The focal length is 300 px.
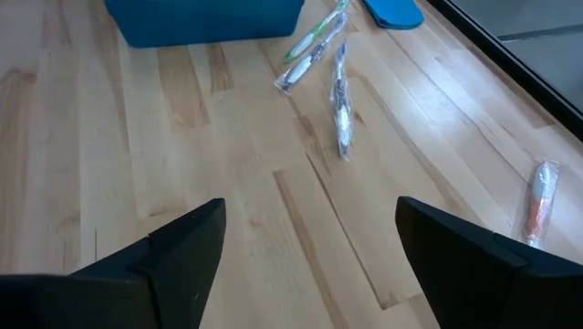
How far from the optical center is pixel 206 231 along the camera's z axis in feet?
0.281

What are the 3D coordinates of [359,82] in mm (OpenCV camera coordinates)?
(91, -110, 400)

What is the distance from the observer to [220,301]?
0.236 metres

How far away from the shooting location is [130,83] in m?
0.353

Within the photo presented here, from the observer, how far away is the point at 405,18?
496mm

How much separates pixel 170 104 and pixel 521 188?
41.0cm

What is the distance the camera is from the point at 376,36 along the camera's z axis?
46.8 cm

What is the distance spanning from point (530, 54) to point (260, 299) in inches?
102.92

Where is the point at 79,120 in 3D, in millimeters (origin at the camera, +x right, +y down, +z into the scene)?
(-227, -47, 315)

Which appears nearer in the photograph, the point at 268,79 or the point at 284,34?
the point at 268,79

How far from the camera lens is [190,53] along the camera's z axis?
15.54 inches

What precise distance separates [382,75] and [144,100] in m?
0.310

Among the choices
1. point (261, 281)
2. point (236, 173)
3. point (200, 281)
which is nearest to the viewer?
point (200, 281)

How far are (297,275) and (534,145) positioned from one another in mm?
344

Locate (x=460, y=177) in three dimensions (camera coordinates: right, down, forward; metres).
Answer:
(0.188, 0.015, 0.332)

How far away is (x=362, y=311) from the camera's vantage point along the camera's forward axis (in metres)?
0.244

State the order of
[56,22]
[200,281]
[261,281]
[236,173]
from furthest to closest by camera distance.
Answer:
1. [56,22]
2. [236,173]
3. [261,281]
4. [200,281]

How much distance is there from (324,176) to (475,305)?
243 millimetres

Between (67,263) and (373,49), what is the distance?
1.468 ft

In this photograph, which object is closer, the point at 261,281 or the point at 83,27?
the point at 261,281

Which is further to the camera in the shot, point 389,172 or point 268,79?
point 268,79

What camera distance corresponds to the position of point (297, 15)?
0.415m

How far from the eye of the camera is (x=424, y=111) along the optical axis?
0.384m
